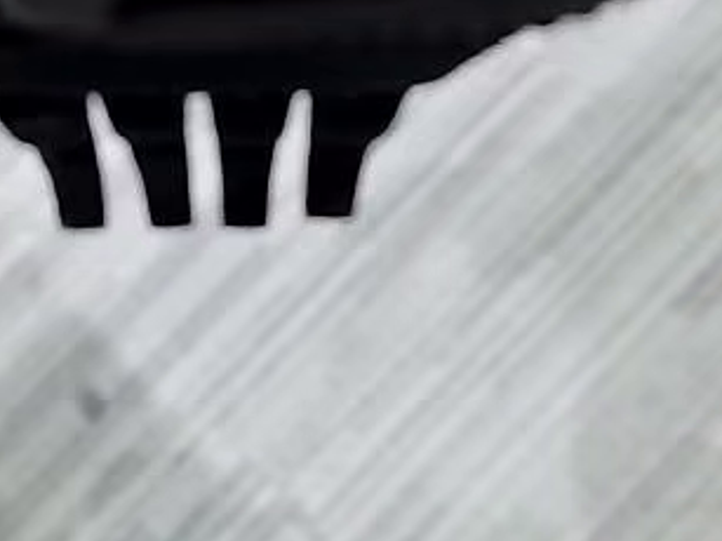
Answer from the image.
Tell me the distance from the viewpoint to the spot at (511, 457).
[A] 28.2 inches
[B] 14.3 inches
A
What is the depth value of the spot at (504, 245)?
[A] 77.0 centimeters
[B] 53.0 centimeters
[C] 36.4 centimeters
A
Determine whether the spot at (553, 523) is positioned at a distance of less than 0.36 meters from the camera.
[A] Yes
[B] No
B
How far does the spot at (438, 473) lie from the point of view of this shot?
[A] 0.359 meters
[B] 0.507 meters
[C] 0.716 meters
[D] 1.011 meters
C
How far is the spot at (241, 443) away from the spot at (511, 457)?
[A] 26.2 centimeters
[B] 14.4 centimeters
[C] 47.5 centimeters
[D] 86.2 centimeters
A
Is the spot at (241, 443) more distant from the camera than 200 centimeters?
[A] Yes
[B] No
B
